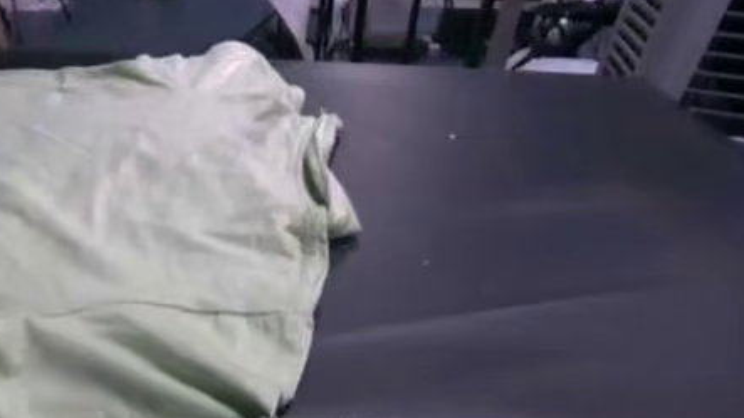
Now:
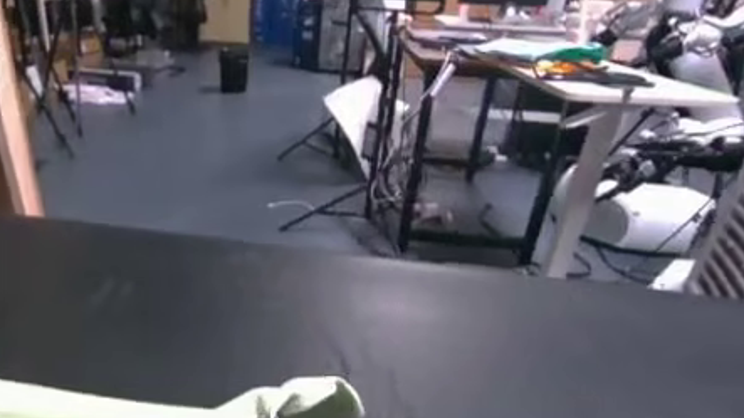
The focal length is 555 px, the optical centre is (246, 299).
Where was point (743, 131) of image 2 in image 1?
out of view
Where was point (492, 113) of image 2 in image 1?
[425, 1]
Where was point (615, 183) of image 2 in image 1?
[527, 51]
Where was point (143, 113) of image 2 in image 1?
[80, 18]
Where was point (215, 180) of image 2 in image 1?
hidden
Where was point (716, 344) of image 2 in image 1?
[547, 92]
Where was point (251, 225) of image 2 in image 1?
hidden
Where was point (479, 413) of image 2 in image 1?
[402, 123]
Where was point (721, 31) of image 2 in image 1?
out of view
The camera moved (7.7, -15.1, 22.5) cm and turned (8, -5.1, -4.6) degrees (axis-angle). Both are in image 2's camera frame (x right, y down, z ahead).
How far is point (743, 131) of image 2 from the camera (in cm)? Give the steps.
Same point in image 1: out of view, so can't triangulate
Estimated depth ~ 109.1 cm
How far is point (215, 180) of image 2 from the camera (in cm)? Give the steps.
Same point in image 1: hidden, so can't triangulate
Estimated depth ~ 301.2 cm
